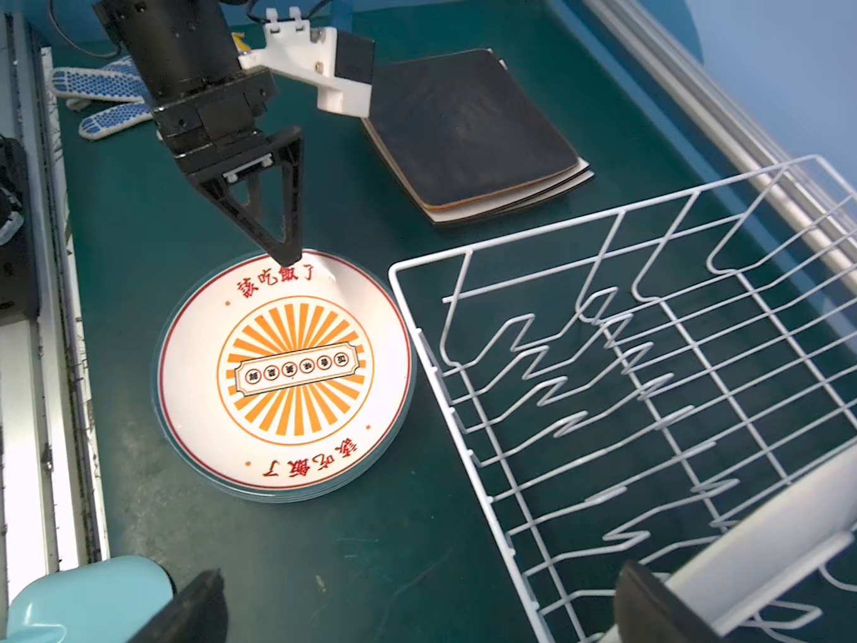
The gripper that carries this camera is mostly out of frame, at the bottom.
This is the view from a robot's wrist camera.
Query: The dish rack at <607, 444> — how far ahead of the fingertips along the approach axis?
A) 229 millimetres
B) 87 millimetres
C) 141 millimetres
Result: A
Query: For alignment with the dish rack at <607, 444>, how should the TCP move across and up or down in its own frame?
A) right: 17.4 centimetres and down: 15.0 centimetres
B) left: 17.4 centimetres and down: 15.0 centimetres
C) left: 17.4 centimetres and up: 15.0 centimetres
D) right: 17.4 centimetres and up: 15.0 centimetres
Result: A
